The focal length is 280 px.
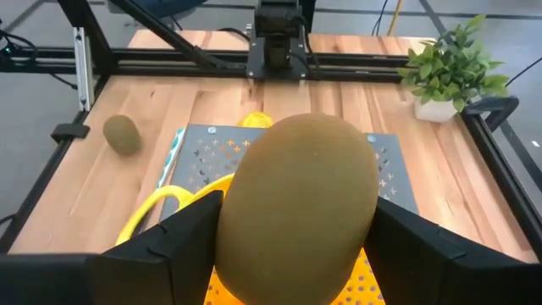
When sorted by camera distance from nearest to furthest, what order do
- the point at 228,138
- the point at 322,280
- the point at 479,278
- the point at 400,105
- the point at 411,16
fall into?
the point at 479,278 < the point at 322,280 < the point at 228,138 < the point at 400,105 < the point at 411,16

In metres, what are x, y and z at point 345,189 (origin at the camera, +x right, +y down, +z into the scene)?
(0.023, 0.010, 0.081)

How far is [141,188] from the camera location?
0.426 metres

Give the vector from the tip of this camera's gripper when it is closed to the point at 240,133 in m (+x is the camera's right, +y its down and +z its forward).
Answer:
(-0.041, -0.041, 0.188)

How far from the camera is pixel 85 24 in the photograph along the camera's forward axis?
0.498 m

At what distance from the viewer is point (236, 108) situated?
0.532 meters

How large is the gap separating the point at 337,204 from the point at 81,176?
18.97 inches

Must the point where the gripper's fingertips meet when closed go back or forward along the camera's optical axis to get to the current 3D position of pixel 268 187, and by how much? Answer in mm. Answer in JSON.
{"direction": "back", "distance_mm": 28}

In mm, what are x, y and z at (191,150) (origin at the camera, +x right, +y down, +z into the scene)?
(-79, -4, 282)

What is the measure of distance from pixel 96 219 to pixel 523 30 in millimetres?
3215

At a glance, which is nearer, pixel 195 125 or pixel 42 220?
pixel 195 125

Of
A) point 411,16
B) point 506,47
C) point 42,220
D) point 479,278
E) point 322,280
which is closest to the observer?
point 479,278

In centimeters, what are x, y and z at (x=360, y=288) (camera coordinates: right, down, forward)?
(6.0, 8.8, 17.9)

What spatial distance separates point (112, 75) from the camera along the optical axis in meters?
0.585

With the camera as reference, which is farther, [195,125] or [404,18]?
[404,18]

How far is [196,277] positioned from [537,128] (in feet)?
7.406

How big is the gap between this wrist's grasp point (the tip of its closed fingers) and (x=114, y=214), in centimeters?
38.2

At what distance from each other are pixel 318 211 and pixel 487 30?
3032mm

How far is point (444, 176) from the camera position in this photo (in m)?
0.448

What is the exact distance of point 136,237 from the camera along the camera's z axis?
0.066 meters

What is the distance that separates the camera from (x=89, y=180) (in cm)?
43.4

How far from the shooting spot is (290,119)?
0.300 feet

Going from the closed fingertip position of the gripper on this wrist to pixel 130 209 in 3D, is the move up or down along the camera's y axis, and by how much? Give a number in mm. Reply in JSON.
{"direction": "down", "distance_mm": 64}

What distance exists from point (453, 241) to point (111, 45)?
732 millimetres

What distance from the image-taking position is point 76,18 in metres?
0.487

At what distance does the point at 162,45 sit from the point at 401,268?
688 mm

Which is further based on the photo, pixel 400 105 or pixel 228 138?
pixel 400 105
